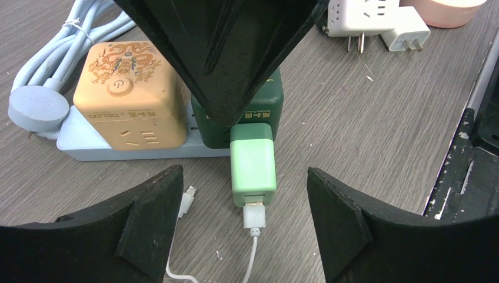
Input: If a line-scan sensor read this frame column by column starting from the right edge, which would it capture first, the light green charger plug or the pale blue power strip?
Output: the light green charger plug
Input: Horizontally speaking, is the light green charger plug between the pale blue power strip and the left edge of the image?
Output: no
